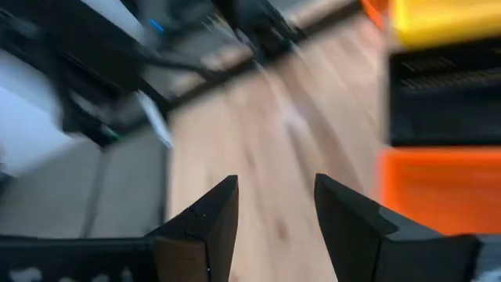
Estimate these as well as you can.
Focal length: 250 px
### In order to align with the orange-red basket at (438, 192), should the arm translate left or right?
right

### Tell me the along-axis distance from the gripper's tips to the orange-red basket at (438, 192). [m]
The orange-red basket at (438, 192): 0.11 m.

